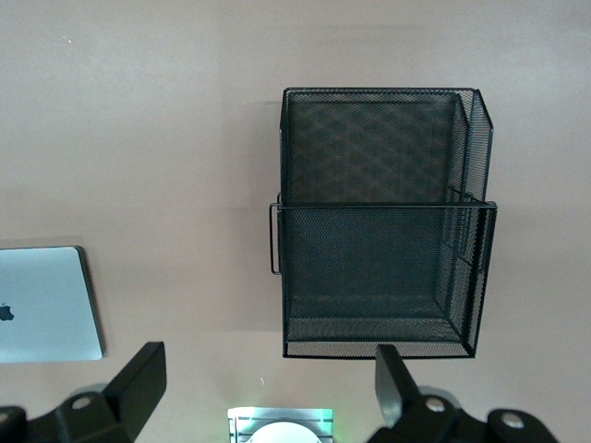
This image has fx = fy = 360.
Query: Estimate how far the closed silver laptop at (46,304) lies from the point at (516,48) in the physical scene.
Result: 0.832 metres
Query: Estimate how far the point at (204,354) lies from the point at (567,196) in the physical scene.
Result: 0.651 metres
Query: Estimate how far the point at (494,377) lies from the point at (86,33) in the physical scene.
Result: 0.860 metres
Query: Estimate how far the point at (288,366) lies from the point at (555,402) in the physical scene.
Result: 0.492 metres
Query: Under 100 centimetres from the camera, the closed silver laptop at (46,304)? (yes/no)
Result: yes
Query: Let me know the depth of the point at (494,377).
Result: 0.636 metres
